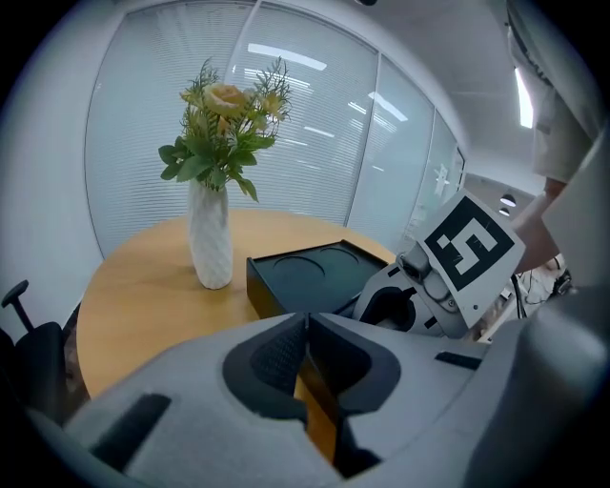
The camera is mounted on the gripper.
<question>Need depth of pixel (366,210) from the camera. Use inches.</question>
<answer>Its depth is about 50.3 inches.</answer>
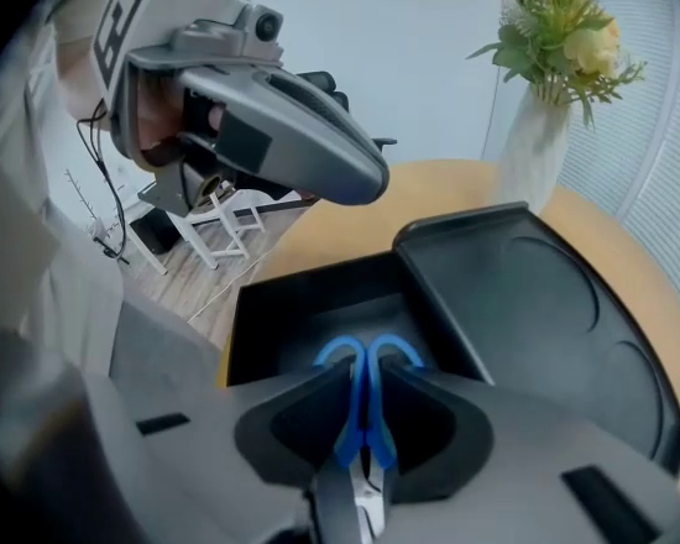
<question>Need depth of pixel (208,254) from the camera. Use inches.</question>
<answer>Its depth is about 47.5 inches.</answer>
